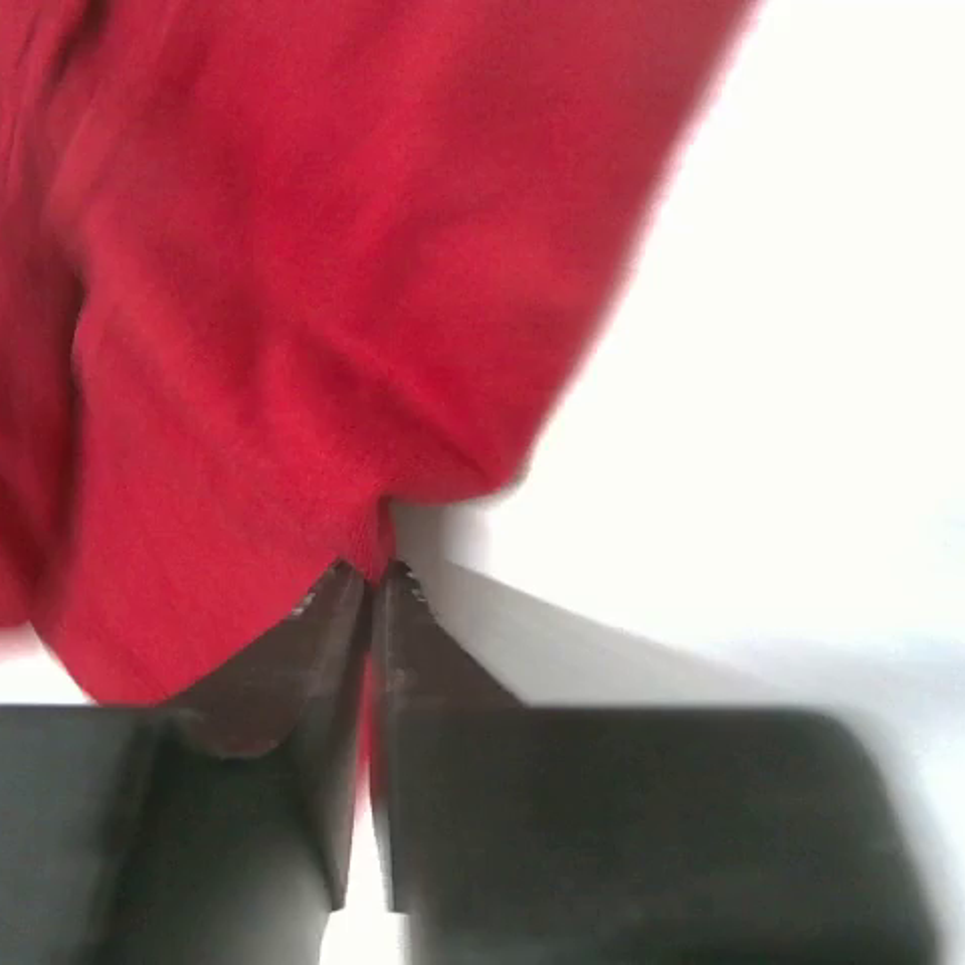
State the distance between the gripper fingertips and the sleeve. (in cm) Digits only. 6.7
